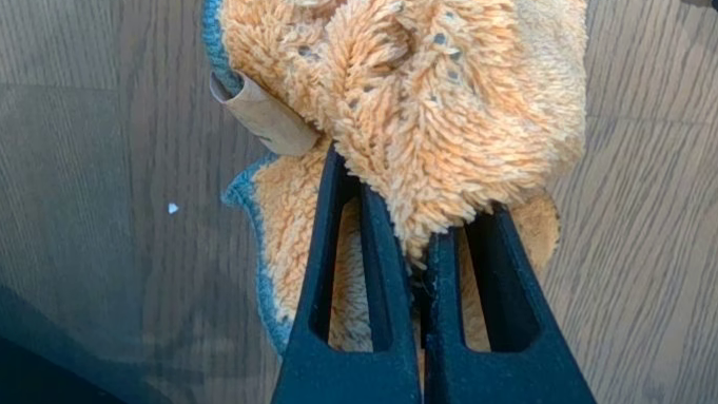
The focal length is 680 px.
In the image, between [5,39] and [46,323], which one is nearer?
[5,39]

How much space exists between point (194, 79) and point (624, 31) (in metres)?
0.26

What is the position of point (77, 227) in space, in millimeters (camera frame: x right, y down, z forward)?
(-195, 17, 467)

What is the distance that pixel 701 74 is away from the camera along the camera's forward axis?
1.358ft

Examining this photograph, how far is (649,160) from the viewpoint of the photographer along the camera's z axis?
441 mm

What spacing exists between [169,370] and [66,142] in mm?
192

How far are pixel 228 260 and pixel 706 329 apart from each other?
0.35m

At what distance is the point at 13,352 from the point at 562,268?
15.67 inches

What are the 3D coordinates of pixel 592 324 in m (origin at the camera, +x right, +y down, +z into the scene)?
(0.168, 0.088, 0.499)

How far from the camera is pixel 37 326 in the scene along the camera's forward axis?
1.656 ft

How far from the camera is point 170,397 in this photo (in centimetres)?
53.2

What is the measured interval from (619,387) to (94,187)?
1.350 feet

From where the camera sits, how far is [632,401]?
20.96 inches

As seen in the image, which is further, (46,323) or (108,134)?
(46,323)

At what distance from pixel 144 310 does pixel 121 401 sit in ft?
0.29

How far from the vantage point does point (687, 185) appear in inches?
17.67

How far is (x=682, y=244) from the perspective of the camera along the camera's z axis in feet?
1.54

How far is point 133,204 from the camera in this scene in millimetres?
458

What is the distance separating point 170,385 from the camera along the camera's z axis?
1.729 ft

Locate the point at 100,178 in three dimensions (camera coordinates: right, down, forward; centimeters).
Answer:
(-17.3, -1.6, 44.9)
